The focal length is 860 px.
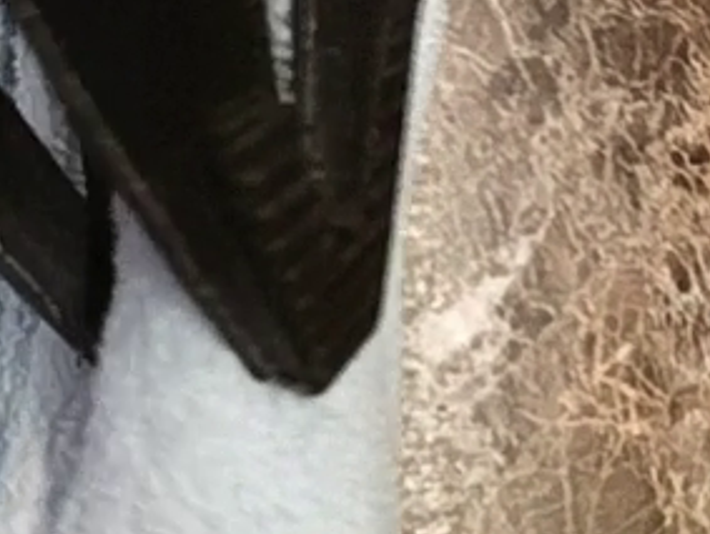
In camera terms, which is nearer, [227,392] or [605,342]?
[227,392]

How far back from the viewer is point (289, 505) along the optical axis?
0.082 m

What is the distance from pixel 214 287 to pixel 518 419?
8.4 centimetres

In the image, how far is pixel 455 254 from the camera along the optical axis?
137 millimetres

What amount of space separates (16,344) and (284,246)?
2.17 inches

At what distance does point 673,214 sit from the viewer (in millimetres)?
149

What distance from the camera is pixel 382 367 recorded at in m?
0.085

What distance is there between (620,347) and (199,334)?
0.089 m

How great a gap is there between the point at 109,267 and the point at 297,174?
0.039m

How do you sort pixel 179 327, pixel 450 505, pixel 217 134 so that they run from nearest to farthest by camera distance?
pixel 217 134, pixel 179 327, pixel 450 505

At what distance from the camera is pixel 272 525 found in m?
0.081

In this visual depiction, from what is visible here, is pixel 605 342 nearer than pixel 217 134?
No

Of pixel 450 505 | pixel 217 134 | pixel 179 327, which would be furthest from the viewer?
pixel 450 505

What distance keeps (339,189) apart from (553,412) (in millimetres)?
85

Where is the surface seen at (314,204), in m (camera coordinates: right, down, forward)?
(-0.003, -0.005, 0.065)

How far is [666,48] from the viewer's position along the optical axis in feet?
0.499

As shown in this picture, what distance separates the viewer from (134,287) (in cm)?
8.2

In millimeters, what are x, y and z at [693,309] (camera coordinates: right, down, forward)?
(62, 8, 149)

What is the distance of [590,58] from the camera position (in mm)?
147

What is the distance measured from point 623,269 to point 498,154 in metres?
0.030

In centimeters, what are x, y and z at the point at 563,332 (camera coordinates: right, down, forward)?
(3.5, 1.1, 14.1)

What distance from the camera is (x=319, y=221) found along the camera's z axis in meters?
0.066
